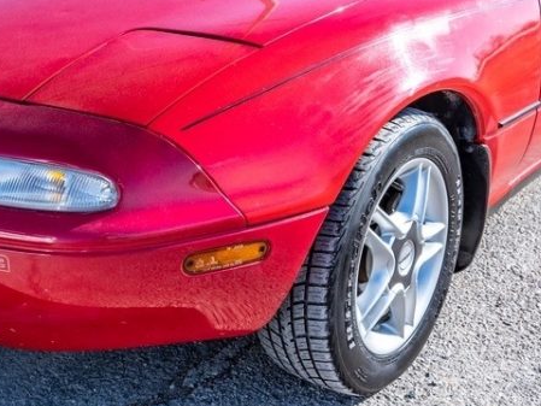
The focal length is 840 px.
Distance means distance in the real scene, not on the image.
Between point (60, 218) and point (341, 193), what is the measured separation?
682mm

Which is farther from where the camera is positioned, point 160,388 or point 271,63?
point 160,388

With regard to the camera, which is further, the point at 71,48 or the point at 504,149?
the point at 504,149

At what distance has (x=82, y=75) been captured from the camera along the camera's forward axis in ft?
6.08

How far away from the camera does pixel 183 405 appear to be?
2.23 meters

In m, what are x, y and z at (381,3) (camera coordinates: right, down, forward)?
(0.29, -0.53, 2.22)

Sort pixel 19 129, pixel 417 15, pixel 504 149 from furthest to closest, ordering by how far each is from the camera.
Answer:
pixel 504 149
pixel 417 15
pixel 19 129

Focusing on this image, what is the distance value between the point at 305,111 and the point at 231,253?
359 mm

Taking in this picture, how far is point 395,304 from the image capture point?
2398 mm

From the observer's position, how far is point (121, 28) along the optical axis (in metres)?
2.05

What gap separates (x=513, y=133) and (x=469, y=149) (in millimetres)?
245

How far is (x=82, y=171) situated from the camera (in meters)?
1.68

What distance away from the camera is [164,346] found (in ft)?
8.29

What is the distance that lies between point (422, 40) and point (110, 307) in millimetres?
1076

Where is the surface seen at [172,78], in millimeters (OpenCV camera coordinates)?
(-214, -273, 1824)

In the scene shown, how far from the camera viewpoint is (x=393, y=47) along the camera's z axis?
6.98ft

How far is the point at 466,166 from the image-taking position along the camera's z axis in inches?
103

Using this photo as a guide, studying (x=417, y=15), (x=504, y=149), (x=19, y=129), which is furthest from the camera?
(x=504, y=149)

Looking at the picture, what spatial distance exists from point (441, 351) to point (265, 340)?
0.69 meters

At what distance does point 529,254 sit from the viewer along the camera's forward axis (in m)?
3.25

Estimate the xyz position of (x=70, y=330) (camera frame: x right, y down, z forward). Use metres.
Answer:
(-0.43, 0.28, 1.82)

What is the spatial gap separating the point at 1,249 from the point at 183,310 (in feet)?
1.38

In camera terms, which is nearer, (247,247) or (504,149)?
(247,247)
